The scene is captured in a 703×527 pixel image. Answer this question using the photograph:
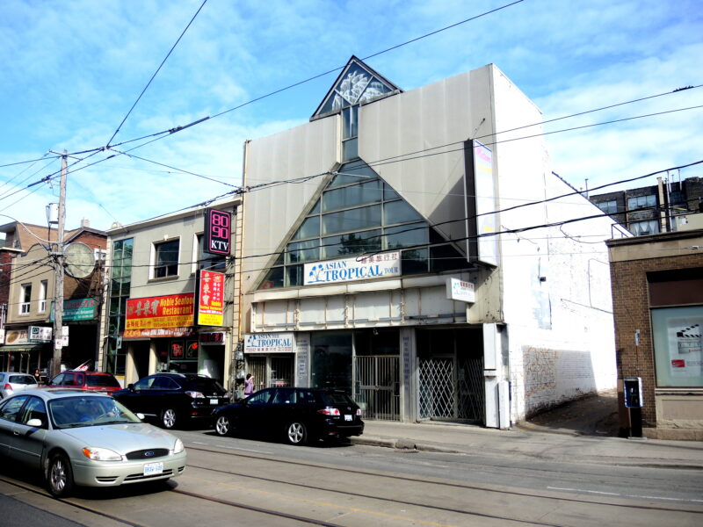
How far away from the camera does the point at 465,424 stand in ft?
60.6

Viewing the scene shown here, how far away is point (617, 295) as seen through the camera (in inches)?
648

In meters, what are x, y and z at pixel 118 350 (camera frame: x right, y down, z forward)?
(-12.24, 4.59, 30.73)

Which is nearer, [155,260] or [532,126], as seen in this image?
[532,126]

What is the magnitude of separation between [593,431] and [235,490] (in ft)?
38.5

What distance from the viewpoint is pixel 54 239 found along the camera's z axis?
42.3 m

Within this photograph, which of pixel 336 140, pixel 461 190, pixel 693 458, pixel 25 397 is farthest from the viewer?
pixel 336 140

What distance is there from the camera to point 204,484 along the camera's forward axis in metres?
9.41

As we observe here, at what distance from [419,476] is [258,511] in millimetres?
3776

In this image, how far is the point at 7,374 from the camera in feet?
79.5

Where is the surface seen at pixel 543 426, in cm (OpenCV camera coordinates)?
(594, 504, 1812)

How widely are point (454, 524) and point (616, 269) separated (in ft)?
38.4

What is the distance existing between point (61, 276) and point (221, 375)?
832cm

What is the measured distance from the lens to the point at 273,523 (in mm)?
7133

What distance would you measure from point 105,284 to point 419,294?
19923 millimetres

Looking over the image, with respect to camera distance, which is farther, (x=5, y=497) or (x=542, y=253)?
(x=542, y=253)

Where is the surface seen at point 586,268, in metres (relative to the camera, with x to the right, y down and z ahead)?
(10.66, 0.22, 26.55)

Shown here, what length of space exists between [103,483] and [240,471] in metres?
3.34

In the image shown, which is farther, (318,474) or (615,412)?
(615,412)

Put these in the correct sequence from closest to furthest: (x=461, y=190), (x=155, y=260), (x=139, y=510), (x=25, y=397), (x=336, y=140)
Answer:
(x=139, y=510), (x=25, y=397), (x=461, y=190), (x=336, y=140), (x=155, y=260)

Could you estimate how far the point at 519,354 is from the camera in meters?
18.8

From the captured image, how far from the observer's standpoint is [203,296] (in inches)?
985

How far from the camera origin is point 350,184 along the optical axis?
22656 millimetres
